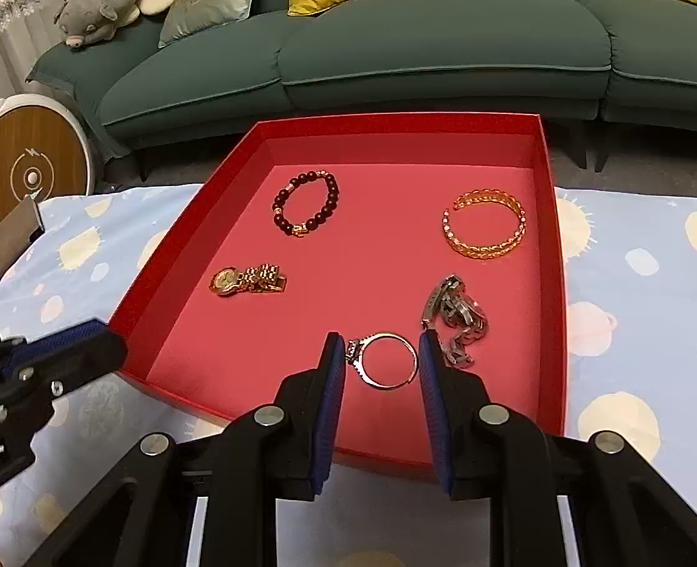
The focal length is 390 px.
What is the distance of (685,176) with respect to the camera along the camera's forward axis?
675 millimetres

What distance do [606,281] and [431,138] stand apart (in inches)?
6.62

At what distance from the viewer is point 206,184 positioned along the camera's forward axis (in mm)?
269

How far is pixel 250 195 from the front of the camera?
1.055 ft

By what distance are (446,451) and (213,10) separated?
4.395 ft

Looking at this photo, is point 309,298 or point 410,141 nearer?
point 309,298

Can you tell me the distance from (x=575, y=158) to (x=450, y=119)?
74.9 cm

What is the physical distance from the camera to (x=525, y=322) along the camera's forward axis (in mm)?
195

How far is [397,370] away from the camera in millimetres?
199

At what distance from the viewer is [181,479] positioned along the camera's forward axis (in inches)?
2.73

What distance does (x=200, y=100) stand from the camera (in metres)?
0.831

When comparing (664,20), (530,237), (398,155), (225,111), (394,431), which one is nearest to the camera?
(394,431)

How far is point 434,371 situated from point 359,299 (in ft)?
0.446

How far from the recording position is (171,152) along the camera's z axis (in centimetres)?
135.8

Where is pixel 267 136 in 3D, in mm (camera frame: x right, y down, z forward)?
(-74, -130, 323)

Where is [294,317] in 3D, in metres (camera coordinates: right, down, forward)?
(-0.033, 0.022, 0.237)

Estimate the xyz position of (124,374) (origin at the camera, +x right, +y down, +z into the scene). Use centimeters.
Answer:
(-12.0, 5.1, 17.8)

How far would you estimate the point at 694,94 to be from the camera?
1.500 ft

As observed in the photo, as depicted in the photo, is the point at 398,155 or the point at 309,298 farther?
the point at 398,155

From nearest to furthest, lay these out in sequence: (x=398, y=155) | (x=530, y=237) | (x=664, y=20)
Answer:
(x=530, y=237)
(x=398, y=155)
(x=664, y=20)

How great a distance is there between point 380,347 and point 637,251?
0.176 meters

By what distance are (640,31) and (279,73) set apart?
0.787 metres

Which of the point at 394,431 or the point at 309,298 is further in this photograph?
the point at 309,298
